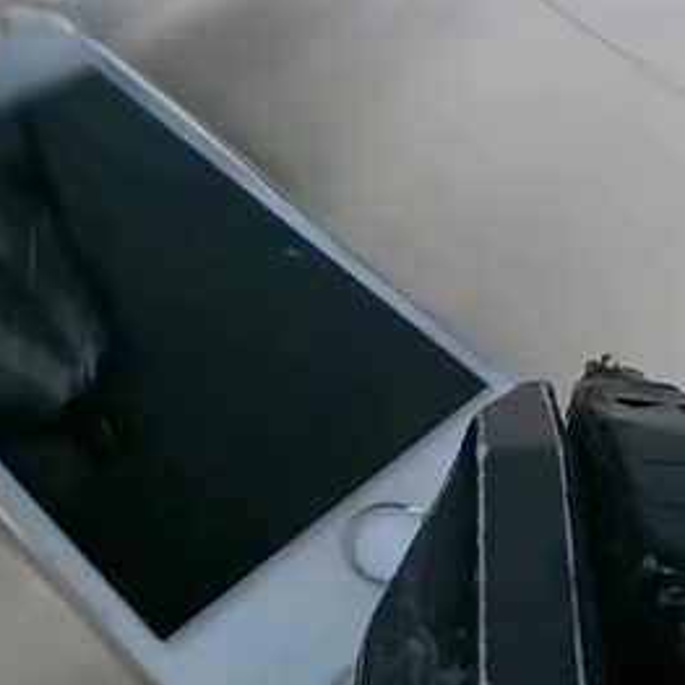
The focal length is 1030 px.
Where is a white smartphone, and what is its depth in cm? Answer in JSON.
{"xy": [225, 527], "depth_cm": 12.0}
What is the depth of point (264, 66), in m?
0.172
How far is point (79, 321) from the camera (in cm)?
12.2
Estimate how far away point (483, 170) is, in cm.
16.4
